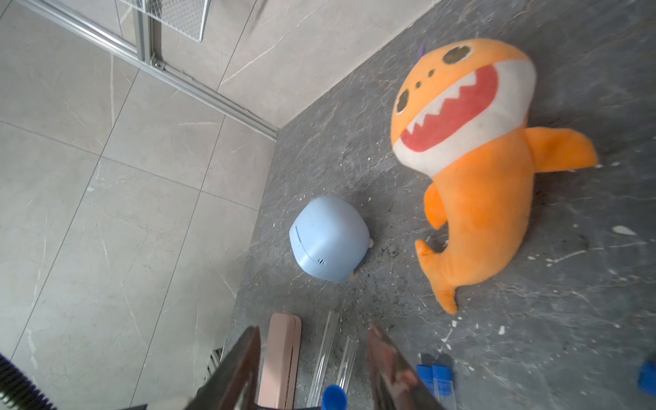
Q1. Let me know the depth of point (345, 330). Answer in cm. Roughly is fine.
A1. 32

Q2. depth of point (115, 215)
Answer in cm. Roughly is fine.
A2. 61

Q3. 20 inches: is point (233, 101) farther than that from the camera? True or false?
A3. True.

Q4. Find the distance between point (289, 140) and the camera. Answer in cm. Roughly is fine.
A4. 72

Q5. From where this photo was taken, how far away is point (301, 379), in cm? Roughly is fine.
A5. 36

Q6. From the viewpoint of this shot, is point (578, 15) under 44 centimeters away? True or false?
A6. True.

